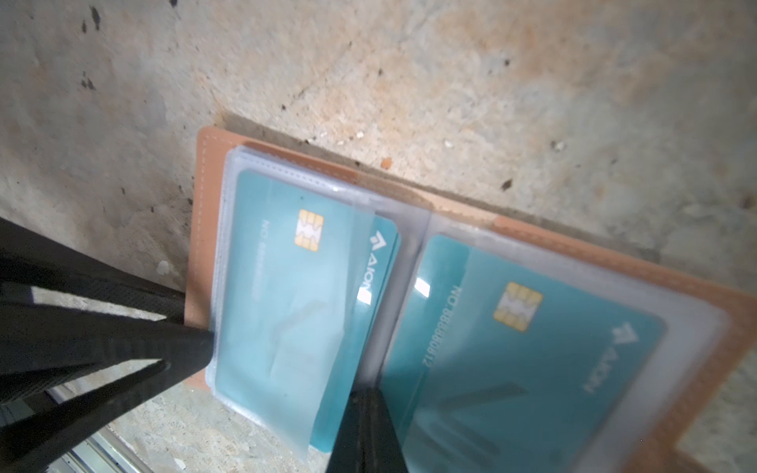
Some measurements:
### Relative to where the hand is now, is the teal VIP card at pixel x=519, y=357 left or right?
I'd say right.

